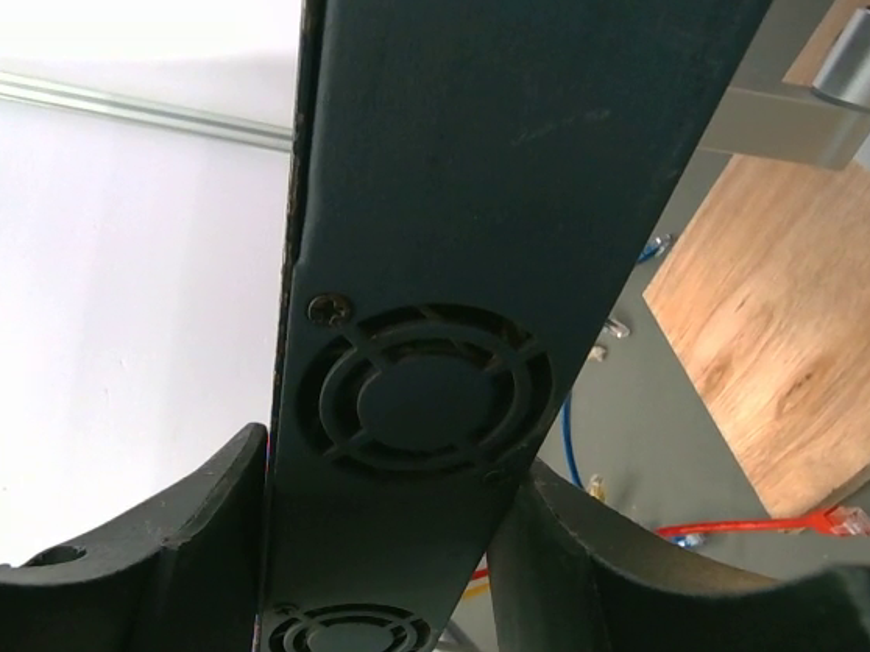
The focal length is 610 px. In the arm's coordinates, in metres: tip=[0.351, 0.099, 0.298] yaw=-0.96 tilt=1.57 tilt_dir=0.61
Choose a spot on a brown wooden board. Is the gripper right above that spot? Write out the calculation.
Brown wooden board: pixel (774, 295)
Going straight down, the gripper lands: right of the picture
Offset right in the picture ≈ -0.063 m
Offset up in the picture ≈ 0.185 m
Picture right, in the arm's axes = (cos(yaw), sin(yaw)) = (cos(-0.96), sin(-0.96)) = (0.574, -0.819)
Picture up, in the arm's axes = (-sin(yaw), cos(yaw)) = (0.819, 0.574)
Move = offset right * picture right + offset up * picture up = -0.063 * (0.574, -0.819) + 0.185 * (0.819, 0.574) = (0.115, 0.158) m
Goal = tip + move = (0.351, 0.099) + (0.115, 0.158) = (0.466, 0.257) m
Length of the move = sqrt(0.115^2 + 0.158^2) = 0.195 m
Lined up (within 0.02 m)? 0.195 >= 0.02, so no
